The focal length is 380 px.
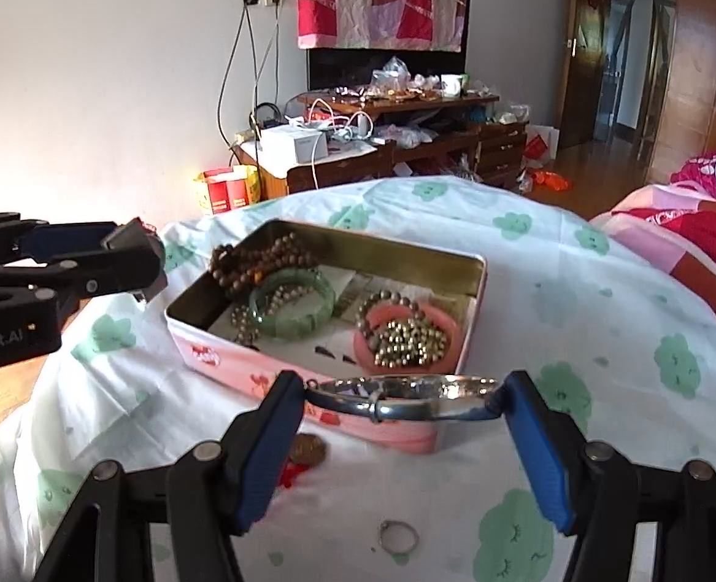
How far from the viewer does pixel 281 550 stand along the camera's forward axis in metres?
0.158

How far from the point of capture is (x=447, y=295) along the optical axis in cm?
31.2

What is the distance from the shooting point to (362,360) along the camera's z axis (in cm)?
25.3

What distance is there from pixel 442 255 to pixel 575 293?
0.447 feet

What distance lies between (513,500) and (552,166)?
281.5cm

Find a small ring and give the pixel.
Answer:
(398, 536)

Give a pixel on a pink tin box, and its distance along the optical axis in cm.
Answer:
(242,372), 22.6 cm

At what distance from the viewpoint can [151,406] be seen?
0.224 metres

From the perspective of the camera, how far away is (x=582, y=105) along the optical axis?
269.9 centimetres

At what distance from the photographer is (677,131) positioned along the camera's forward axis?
6.037ft

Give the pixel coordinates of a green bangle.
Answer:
(291, 309)

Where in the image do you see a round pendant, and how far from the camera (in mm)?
(306, 451), 204 mm

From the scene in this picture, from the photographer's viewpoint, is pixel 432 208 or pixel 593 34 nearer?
pixel 432 208

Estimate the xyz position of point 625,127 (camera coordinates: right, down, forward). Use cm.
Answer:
(335.9, -209.5, 356.0)

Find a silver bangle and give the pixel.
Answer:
(404, 398)

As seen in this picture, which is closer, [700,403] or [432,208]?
[700,403]

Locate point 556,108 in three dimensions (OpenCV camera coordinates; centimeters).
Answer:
(162.0, -152.1, 254.2)

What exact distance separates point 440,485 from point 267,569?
4.13 inches

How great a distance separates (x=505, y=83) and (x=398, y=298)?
243.5 cm

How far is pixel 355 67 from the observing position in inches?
54.90

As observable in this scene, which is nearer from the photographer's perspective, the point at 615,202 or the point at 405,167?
the point at 405,167

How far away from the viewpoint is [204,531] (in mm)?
51
